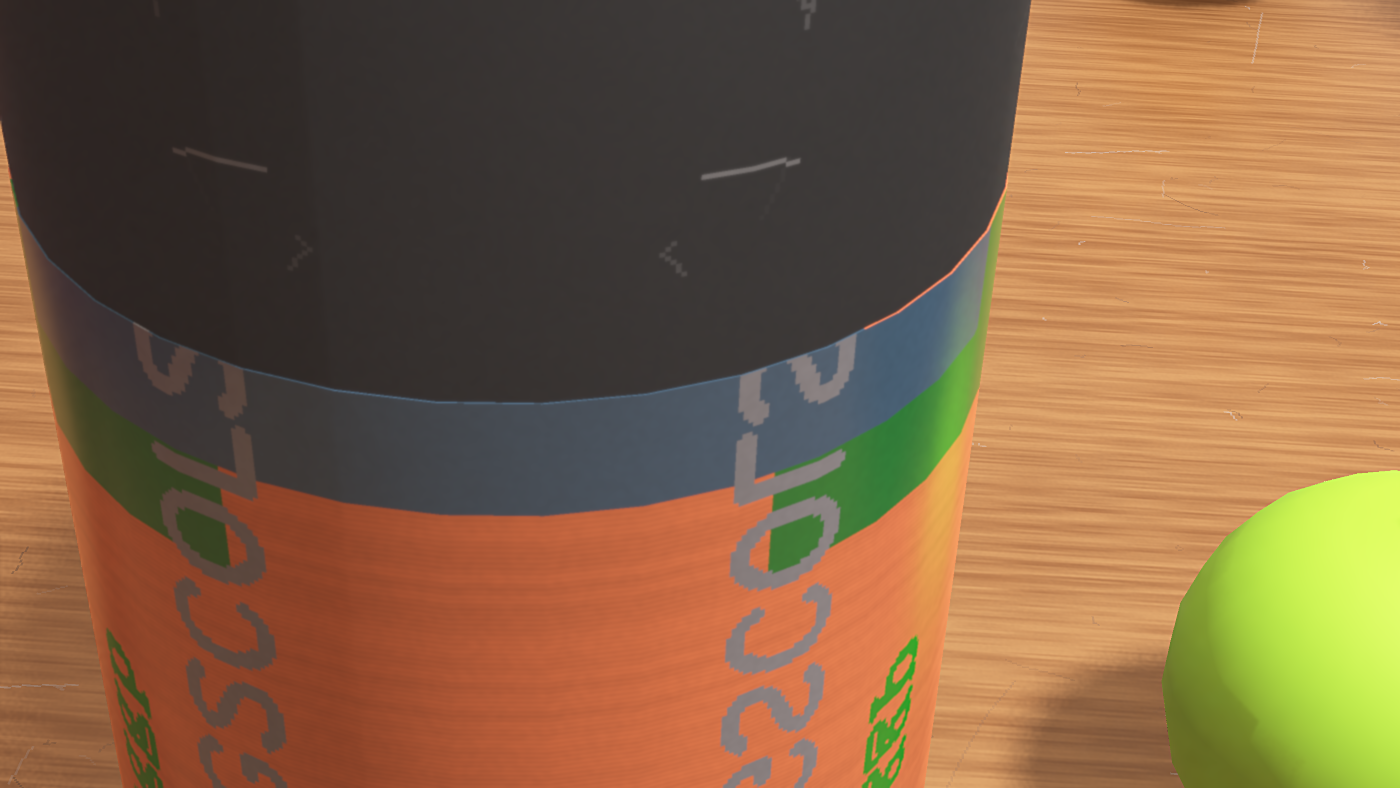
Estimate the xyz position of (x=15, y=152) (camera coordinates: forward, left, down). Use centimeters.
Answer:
(14.2, 4.7, -1.7)

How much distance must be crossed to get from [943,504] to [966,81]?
0.040m

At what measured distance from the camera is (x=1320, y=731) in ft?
0.851

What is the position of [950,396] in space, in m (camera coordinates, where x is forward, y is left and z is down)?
(0.154, -0.019, 0.000)

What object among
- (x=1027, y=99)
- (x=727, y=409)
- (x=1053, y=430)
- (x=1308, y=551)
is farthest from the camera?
(x=1027, y=99)

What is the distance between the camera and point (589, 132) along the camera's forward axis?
0.120m

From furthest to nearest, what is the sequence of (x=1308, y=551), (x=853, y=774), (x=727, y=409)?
(x=1308, y=551)
(x=853, y=774)
(x=727, y=409)

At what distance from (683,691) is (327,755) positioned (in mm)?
27

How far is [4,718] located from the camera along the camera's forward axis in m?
0.314

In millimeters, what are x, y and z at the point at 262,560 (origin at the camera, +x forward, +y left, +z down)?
(142, 30, 11)

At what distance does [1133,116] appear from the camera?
0.483 metres

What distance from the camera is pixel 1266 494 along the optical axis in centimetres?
36.9

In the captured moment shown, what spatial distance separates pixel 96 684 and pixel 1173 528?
0.595 ft

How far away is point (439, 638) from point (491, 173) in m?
0.037

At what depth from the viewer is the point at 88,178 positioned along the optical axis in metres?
0.132

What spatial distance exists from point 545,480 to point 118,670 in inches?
2.01

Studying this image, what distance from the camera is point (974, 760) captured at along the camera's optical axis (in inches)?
12.36

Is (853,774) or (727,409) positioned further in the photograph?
(853,774)

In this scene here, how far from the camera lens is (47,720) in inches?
12.37

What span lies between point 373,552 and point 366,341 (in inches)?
0.67

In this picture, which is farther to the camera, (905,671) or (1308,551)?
(1308,551)

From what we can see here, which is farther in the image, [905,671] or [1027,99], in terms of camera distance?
[1027,99]

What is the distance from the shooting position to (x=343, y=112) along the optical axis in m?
0.119
